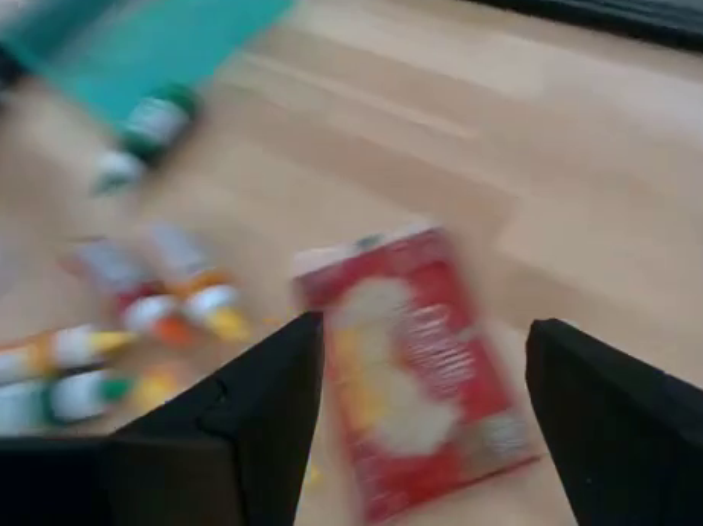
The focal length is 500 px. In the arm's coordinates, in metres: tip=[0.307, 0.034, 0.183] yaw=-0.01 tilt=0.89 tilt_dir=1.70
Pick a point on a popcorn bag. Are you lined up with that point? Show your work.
Popcorn bag: pixel (433, 429)
Going straight down, the gripper lands at: (460, 451)
Error right in the picture ≈ -0.014 m
Error up in the picture ≈ 0.012 m
Picture right, in the arm's axes = (cos(yaw), sin(yaw)) = (cos(-0.01), sin(-0.01)) = (1.000, -0.010)
Picture up, in the arm's axes = (-sin(yaw), cos(yaw)) = (0.010, 1.000)
Move = error right × picture right + error up × picture up = -0.014 × (1.000, -0.010) + 0.012 × (0.010, 1.000) = (-0.014, 0.012) m
Goal = tip + move = (0.307, 0.034) + (-0.014, 0.012) = (0.293, 0.046) m
Distance to move = √((-0.014)² + 0.012²) = 0.018 m
Lined up (within 0.02 m)? 0.018 < 0.02, so yes
